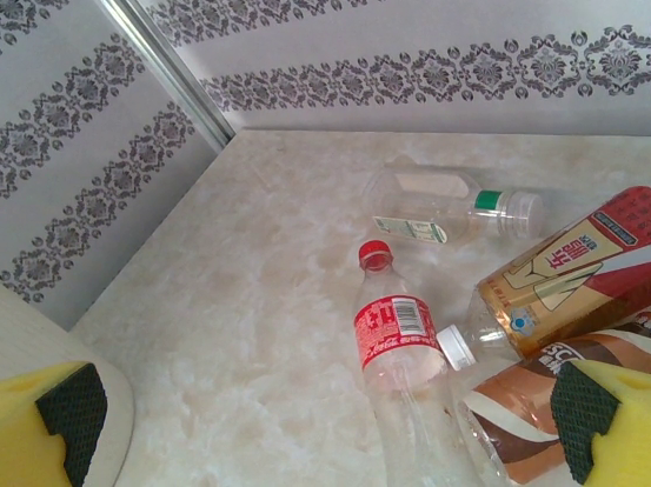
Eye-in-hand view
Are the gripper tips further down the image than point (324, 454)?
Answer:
No.
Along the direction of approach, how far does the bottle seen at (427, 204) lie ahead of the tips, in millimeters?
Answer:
Close to 325 millimeters.
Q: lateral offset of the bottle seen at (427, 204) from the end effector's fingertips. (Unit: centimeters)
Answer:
Roughly 9.5 centimeters right for the bottle seen at (427, 204).
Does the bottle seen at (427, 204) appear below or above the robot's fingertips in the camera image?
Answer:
The bottle seen at (427, 204) appears above the robot's fingertips in the camera image.
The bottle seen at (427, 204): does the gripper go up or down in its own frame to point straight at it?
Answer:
For pointing at the bottle seen at (427, 204), the required vertical shift in the tool frame is down.
